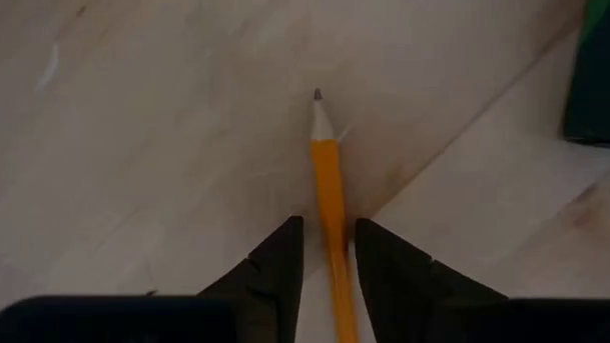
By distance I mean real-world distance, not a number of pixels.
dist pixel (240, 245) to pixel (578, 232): 11.7 centimetres.
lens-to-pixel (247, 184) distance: 10.1 centimetres.
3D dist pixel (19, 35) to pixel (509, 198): 15.2 centimetres.
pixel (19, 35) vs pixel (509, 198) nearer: Pixel (19, 35).
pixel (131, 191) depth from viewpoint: 9.9 centimetres.
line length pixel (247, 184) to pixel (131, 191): 3.6 centimetres.
